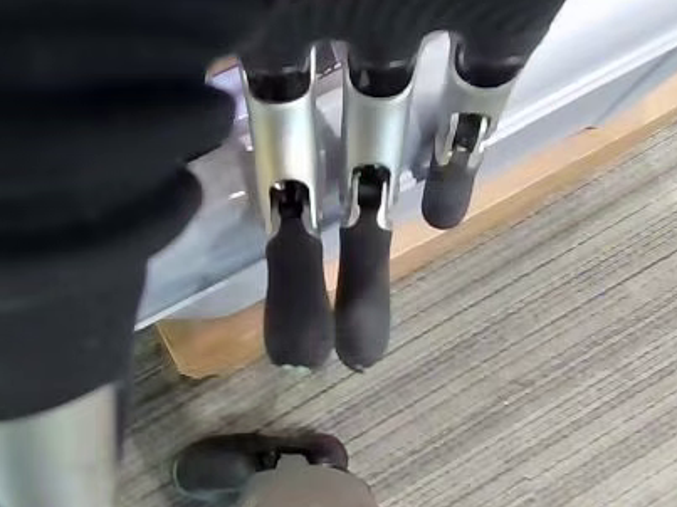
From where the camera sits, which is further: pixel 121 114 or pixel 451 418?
pixel 451 418

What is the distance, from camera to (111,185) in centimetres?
6.2

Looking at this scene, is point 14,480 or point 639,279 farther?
point 639,279

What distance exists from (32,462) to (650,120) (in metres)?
0.636

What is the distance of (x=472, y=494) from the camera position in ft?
2.180

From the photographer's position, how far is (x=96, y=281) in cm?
6.7

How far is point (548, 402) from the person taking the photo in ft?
2.293

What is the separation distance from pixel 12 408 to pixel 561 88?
16.7 centimetres

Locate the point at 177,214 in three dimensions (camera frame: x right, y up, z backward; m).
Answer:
(-0.023, 0.006, -0.074)

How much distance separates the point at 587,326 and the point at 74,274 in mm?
755

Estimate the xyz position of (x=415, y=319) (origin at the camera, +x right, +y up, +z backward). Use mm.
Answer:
(99, -87, -705)

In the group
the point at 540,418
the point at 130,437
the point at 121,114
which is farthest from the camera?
the point at 540,418

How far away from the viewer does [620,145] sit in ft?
1.907

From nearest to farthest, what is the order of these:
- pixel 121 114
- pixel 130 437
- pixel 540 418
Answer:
1. pixel 121 114
2. pixel 130 437
3. pixel 540 418

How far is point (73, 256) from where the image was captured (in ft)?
0.206

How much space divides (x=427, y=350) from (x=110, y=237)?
661mm

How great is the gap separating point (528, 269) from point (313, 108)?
677 millimetres

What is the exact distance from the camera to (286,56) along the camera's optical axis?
0.092 m

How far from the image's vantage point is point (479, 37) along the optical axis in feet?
0.303

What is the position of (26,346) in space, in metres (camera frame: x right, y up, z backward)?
(-0.041, -0.012, -0.066)

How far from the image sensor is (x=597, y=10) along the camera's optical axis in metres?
0.155

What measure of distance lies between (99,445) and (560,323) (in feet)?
2.364

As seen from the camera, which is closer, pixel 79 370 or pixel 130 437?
pixel 79 370
